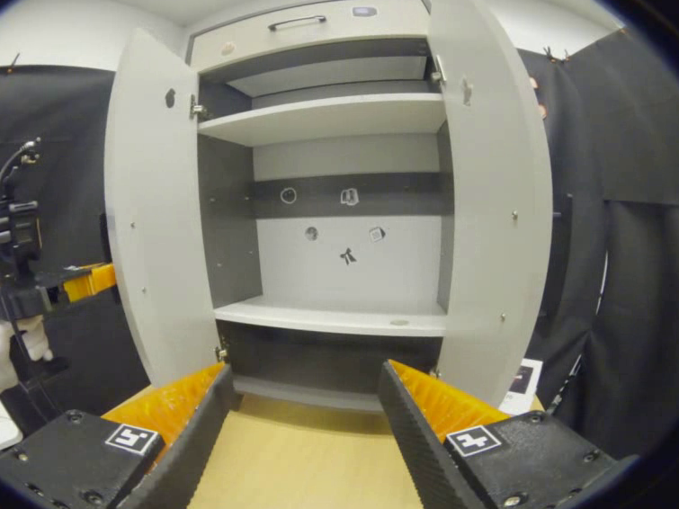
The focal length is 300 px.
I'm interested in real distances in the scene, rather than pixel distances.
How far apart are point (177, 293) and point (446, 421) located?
505mm

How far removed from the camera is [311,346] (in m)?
0.737

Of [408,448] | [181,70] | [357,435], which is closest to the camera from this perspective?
[408,448]

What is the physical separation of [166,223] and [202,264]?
0.149 metres

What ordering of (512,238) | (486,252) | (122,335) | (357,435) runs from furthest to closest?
1. (122,335)
2. (357,435)
3. (486,252)
4. (512,238)

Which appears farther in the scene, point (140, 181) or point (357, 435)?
point (357, 435)

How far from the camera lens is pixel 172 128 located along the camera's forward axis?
40.9 cm

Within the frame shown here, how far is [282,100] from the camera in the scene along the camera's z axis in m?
0.701

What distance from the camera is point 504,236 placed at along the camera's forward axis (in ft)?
0.751

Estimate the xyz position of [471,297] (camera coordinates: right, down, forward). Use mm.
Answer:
(171, 61, 342)

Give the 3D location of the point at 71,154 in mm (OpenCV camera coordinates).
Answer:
(-847, -382, 573)

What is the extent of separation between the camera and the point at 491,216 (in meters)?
0.265

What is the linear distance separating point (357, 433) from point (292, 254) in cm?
59.7

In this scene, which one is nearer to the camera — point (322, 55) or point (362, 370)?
point (322, 55)

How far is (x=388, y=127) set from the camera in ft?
1.894

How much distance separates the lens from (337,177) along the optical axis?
0.738 m

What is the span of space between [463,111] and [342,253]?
1.811 feet

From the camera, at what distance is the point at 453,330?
1.410 ft

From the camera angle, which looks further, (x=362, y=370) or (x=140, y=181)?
(x=362, y=370)

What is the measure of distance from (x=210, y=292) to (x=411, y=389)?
1.860 ft

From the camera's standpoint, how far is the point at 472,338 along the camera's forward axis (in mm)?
316

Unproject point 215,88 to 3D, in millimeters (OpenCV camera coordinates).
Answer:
(-277, -449, 531)

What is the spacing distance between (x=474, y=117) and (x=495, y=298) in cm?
21.9
